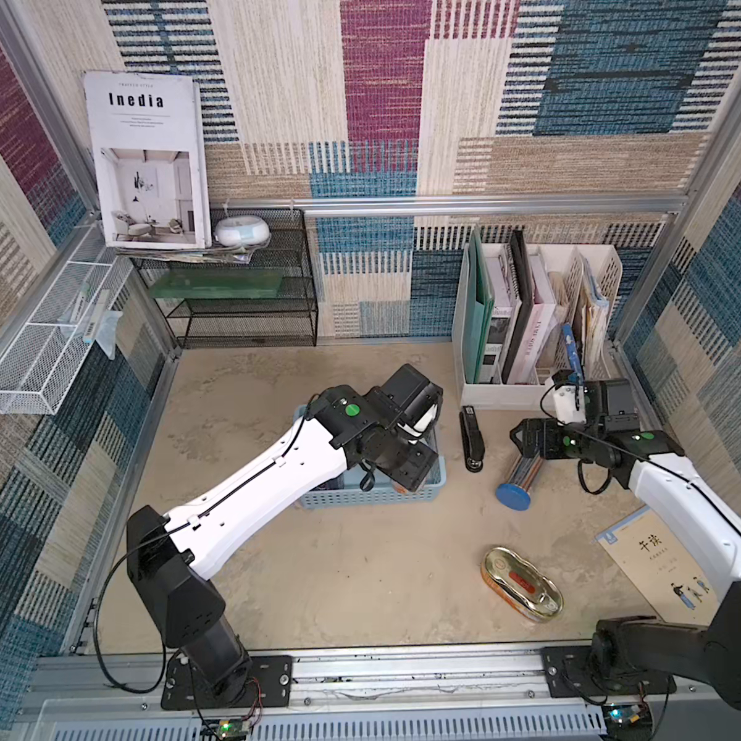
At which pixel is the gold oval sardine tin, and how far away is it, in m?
(530, 592), 0.804 m
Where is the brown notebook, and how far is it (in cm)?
(635, 546), 87.9 cm
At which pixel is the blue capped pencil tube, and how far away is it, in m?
(515, 493), 0.896 m
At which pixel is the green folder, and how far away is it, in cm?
(478, 299), 86.4 cm
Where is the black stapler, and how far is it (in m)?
(469, 427), 1.032 m
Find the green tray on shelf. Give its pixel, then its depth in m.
(242, 283), 1.014 m
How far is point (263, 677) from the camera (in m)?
0.749
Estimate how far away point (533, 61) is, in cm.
77.5
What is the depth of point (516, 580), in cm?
81.6
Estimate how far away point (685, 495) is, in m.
0.522
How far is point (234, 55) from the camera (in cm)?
76.0
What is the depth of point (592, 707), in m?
0.721
